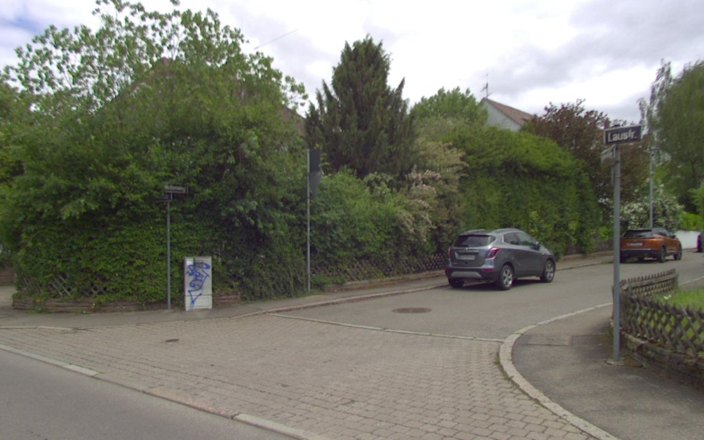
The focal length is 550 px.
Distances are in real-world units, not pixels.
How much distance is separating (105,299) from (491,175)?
1507 centimetres

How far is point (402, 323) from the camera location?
1046 centimetres

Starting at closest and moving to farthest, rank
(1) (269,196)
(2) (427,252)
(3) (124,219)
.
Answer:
(3) (124,219) < (1) (269,196) < (2) (427,252)

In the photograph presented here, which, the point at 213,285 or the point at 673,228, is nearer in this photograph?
the point at 213,285

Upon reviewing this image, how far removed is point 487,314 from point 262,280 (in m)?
5.31

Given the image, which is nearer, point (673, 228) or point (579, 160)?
point (579, 160)

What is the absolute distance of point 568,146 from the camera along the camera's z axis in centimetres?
2781

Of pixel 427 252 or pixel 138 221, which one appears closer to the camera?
pixel 138 221

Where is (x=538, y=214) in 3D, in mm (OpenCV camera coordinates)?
(7746, -218, 23594)

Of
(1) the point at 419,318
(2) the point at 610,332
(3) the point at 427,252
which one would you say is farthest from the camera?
(3) the point at 427,252

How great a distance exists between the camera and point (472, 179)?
21.0 metres

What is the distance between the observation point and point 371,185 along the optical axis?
60.8 feet

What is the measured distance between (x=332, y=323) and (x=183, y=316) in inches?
131

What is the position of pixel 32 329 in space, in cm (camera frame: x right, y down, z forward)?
(-620, 205, 1028)

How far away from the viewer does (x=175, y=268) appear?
40.2 ft

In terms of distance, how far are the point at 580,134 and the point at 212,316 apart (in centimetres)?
2269

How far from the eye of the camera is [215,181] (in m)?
12.8

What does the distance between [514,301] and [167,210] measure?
8173mm

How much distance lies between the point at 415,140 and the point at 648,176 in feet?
49.0

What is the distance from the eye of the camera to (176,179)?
39.5ft

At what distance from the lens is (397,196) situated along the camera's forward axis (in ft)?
57.8

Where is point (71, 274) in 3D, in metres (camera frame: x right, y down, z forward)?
(-6.32, 1.18, 12.01)

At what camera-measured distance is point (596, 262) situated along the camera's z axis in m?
25.8
